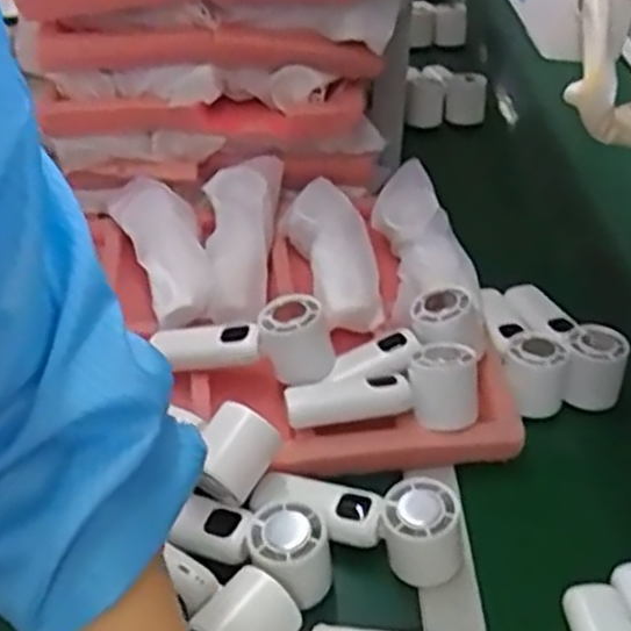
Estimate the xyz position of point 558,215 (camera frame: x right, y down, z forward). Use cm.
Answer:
(30.8, -12.6, 102.2)

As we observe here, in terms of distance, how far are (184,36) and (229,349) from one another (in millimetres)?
306

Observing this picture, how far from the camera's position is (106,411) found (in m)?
0.353

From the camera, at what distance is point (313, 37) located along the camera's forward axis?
2.525 ft

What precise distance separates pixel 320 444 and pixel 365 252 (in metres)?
0.203

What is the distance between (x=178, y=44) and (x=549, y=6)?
20.38 inches

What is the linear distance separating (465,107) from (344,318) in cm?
53.7

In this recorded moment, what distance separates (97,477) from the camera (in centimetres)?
35.4

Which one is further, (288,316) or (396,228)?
(396,228)

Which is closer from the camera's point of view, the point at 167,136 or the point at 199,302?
the point at 199,302

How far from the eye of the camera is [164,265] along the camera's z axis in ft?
2.383

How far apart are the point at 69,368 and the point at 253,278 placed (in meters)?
0.396

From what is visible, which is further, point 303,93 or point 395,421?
point 303,93

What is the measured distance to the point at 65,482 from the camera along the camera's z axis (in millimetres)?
357

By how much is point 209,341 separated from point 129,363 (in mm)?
312

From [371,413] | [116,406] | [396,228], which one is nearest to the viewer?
[116,406]

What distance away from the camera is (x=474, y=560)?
592 millimetres

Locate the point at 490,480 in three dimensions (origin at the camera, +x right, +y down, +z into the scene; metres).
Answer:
(0.139, 0.130, 0.637)

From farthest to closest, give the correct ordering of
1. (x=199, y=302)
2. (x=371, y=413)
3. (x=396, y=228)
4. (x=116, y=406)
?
(x=396, y=228)
(x=199, y=302)
(x=371, y=413)
(x=116, y=406)

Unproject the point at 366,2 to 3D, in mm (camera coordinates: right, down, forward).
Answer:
(47, -283, 737)

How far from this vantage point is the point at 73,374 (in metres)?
0.353

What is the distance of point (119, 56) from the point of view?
787mm

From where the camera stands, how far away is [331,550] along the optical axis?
581mm
